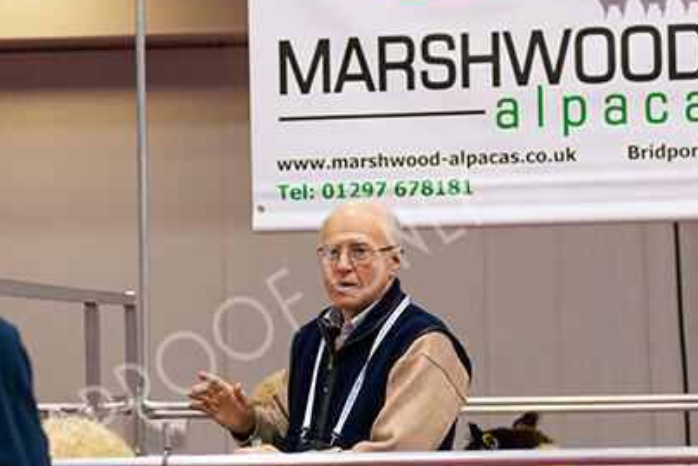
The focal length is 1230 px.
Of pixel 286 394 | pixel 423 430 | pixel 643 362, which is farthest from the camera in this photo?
pixel 643 362

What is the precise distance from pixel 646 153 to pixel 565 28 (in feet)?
1.35

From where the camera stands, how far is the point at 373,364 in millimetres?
2747

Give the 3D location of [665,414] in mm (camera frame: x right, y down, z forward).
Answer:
(1820, 1048, 7106)

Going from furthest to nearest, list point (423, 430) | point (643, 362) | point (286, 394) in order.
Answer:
point (643, 362) > point (286, 394) > point (423, 430)

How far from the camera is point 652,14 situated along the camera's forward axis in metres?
3.46

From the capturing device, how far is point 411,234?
674 cm

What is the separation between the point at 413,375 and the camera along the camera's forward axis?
104 inches

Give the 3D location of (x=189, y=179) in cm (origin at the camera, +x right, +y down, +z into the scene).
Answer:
(-95, -32, 732)

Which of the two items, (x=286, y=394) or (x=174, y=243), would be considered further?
(x=174, y=243)

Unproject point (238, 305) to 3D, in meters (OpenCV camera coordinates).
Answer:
(-0.66, 0.43, 7.30)

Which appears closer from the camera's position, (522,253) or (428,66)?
(428,66)

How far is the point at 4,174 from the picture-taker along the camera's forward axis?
7.29 metres

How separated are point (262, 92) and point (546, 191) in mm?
835

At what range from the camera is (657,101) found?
343 cm

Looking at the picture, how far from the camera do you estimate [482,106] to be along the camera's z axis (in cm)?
345

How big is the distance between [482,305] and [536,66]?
3984 millimetres

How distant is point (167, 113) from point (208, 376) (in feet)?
15.4

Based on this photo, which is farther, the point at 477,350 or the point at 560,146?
the point at 477,350

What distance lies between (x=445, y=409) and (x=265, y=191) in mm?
1044

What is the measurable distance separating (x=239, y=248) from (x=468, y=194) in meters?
4.00

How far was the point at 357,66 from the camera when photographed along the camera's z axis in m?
3.46

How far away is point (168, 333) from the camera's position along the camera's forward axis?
7.29m
